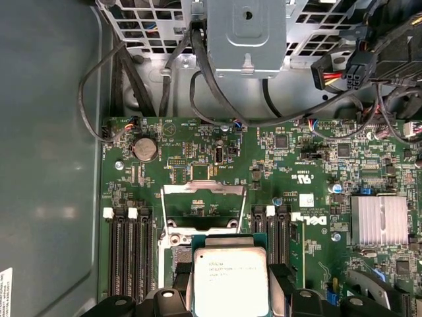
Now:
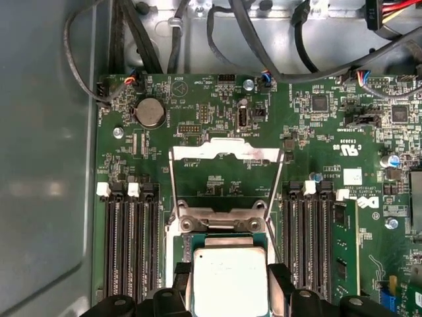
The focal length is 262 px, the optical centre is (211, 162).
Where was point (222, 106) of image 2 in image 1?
[203, 144]
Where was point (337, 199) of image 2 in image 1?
[292, 219]
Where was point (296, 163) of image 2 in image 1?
[262, 189]
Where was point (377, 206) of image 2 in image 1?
[325, 223]
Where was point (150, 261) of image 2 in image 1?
[146, 268]
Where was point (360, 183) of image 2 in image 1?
[312, 205]
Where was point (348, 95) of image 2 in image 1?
[304, 135]
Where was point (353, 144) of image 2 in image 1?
[307, 174]
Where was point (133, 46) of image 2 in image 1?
[130, 91]
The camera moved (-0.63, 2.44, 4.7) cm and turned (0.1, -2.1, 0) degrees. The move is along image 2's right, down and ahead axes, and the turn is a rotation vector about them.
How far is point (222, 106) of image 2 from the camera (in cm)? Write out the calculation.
Same point in image 1: (203, 144)
Lens distortion: small
Corrected for the turn = (203, 144) rotated by (-0.1, 2.1, 0) degrees = (213, 144)
Disparity in y = 144 - 106 = 38 px
Pixels from centre = 144 - 162 = -18 px
Depth = (focal length × move down - pixels from centre × move ahead) / disparity = (262 × 2.44 - (-18) × 4.7) / 38 = (639.28 - (-84.6)) / 38 = 723.88 / 38 = 19.0 cm
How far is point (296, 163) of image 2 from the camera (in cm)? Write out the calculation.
Same point in image 1: (262, 189)
Lens distortion: small
Corrected for the turn = (262, 189) rotated by (-0.1, 2.1, 0) degrees = (272, 190)
Disparity in y = 190 - 163 = 27 px
Pixels from centre = 190 - 162 = 28 px
Depth = (focal length × move down - pixels from centre × move ahead) / disparity = (262 × 2.44 - 28 × 4.7) / 27 = (639.28 - 131.6) / 27 = 507.68 / 27 = 18.8 cm
